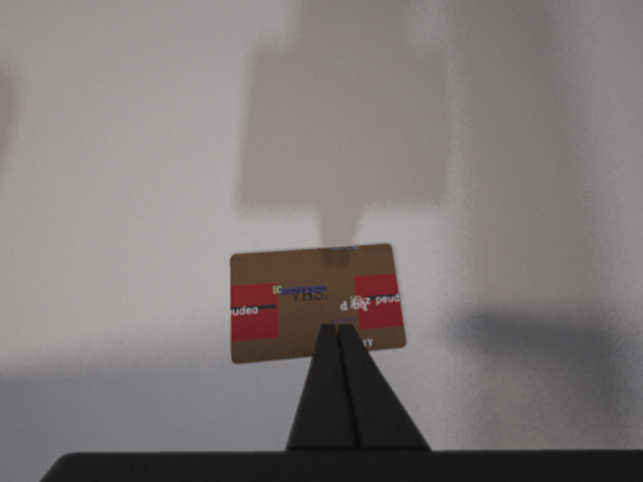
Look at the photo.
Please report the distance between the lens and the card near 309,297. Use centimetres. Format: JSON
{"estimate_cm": 16.4}

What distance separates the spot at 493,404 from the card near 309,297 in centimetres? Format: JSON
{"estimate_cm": 10.3}

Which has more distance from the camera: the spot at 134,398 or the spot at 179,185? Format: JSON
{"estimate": "spot at 179,185"}

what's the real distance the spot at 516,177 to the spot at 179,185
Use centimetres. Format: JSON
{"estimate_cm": 19.5}

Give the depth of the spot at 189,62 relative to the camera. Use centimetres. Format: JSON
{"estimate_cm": 20.0}

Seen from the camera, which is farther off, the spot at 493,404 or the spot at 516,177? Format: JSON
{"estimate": "spot at 516,177"}

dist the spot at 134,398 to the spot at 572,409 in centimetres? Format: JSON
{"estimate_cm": 20.9}

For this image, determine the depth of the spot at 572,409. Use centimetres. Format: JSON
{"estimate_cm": 15.9}

